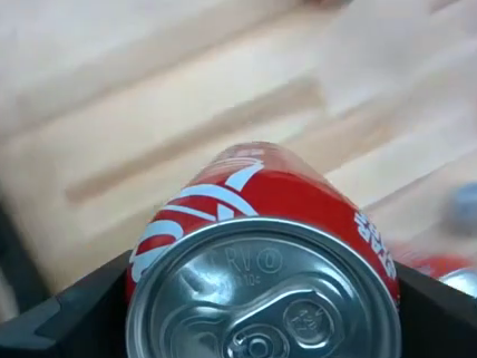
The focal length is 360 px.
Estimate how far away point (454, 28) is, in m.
0.345
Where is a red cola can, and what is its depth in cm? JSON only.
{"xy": [262, 292], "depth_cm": 7.5}
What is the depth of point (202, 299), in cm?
7.5
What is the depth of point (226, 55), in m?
0.312
